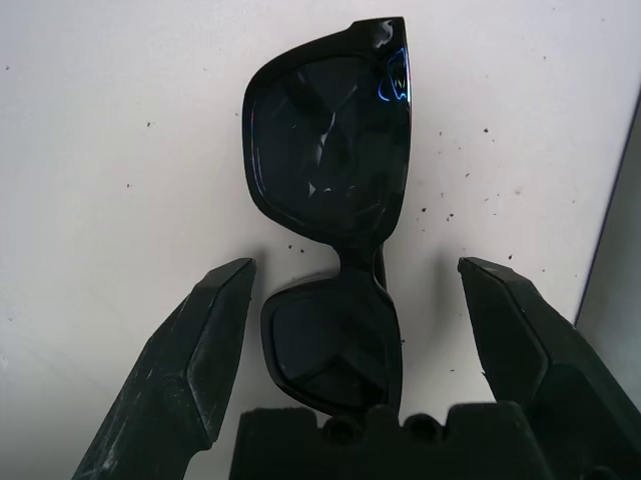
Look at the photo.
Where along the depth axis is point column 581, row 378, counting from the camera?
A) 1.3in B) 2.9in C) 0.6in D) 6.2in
B
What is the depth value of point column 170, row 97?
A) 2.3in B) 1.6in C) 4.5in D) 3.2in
C
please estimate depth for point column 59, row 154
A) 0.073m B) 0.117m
B
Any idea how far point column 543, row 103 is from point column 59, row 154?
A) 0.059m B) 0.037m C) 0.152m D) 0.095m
C
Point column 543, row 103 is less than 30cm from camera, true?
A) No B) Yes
B
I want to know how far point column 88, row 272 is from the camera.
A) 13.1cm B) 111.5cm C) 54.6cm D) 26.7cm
A
